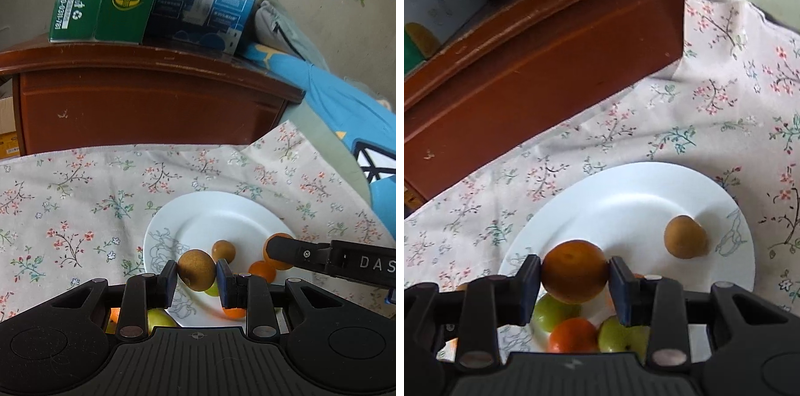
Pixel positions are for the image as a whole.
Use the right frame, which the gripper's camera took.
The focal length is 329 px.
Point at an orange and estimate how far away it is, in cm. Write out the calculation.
Pixel: (575, 271)
Edges: (574, 240), (574, 303)
Size in the image = 303 - 240 = 63 px
True size ≈ 2.8 cm
Depth = focal length * true size / size in the image = 329 * 2.8 / 63 = 14.6 cm
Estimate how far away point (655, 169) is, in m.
0.27
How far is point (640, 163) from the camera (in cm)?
28.2
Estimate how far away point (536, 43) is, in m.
0.32
